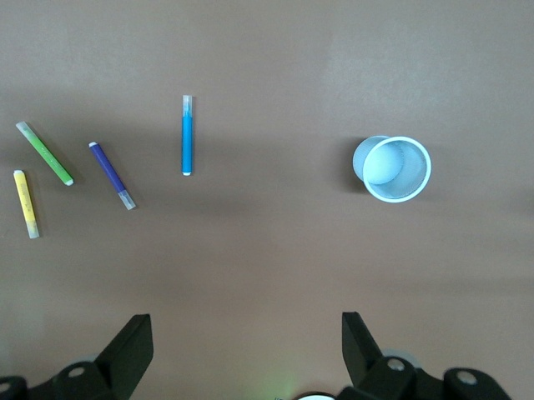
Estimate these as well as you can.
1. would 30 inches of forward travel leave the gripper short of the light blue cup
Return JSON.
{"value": false}
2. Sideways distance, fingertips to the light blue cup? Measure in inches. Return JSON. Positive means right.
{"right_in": 8.5}
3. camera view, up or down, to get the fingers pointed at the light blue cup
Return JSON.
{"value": "up"}
